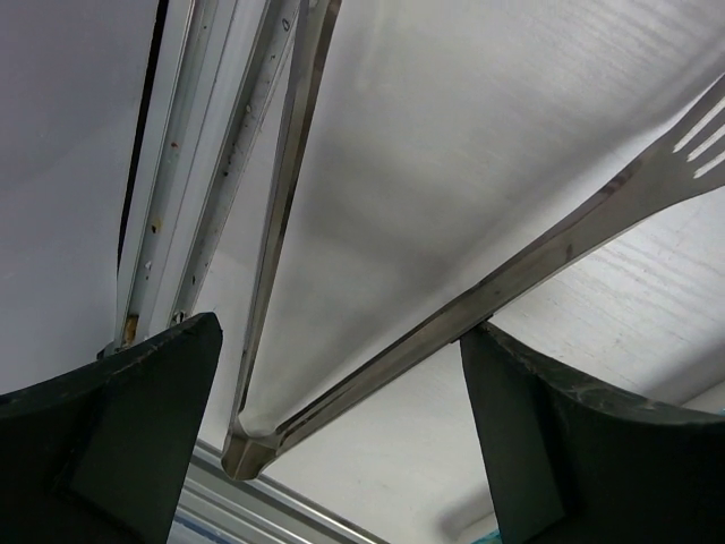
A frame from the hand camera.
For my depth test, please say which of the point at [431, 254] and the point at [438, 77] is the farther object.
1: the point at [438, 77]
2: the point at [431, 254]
2

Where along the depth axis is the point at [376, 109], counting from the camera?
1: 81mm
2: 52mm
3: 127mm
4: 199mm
3

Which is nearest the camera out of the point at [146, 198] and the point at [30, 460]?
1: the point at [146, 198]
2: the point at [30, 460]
2

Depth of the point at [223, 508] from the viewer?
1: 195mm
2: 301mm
2

